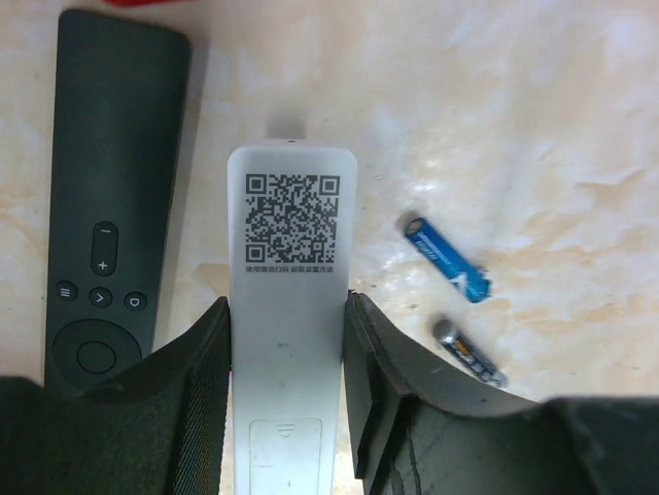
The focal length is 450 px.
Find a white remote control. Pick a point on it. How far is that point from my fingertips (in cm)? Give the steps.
Where the fingertips would meet: at (294, 305), depth ≈ 14.9 cm
White remote control: at (291, 179), depth ≈ 11.9 cm
Forward = object depth − fingertip depth = 11.9 − 14.9 = -3.0 cm
Right of the fingertips ≈ -0.1 cm
Down from the fingertips ≈ -3.7 cm
Straight-line distance = √(forward² + right² + down²) = √((-3.0)² + (-0.1)² + (-3.7)²) = 4.8 cm
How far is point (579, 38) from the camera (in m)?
0.15
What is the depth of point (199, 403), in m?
0.10
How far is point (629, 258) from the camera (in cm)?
18.5
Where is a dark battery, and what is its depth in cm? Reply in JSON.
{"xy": [449, 335], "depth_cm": 18.1}
